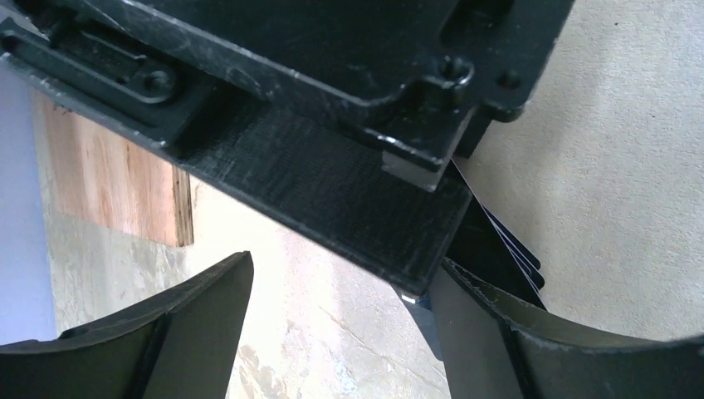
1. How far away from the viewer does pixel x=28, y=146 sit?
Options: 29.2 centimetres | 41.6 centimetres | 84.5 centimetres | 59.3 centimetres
41.6 centimetres
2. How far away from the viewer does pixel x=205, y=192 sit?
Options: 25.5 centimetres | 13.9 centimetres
25.5 centimetres
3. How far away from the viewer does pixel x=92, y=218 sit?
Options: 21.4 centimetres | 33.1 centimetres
33.1 centimetres
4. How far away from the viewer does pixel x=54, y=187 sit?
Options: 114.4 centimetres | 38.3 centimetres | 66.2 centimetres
38.3 centimetres
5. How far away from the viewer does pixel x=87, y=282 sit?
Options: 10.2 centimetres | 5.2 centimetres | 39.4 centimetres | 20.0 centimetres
39.4 centimetres
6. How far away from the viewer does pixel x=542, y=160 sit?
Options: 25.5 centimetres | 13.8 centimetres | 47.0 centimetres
13.8 centimetres
